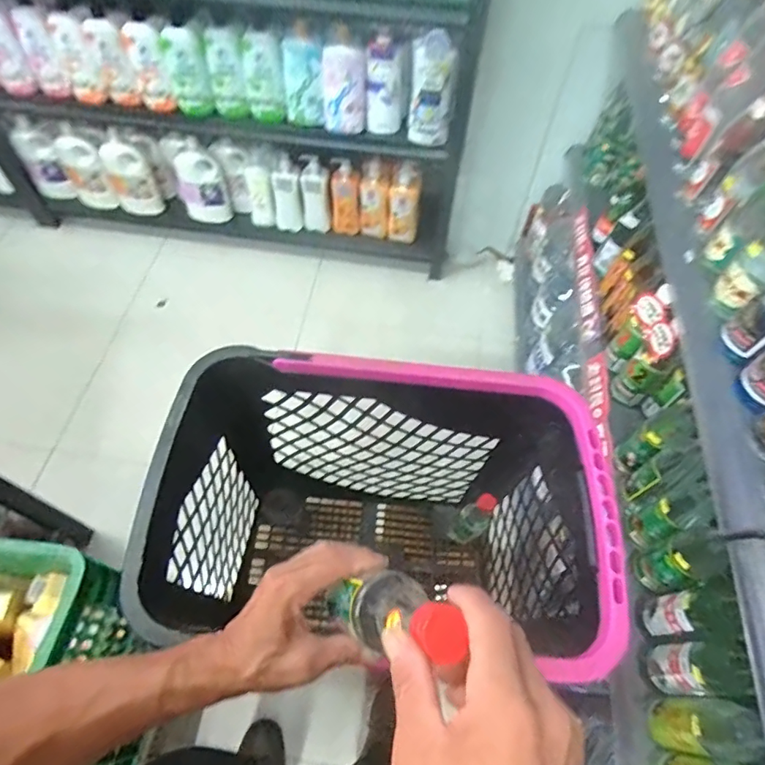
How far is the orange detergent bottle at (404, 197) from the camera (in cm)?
163.7
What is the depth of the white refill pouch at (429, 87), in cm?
130.1
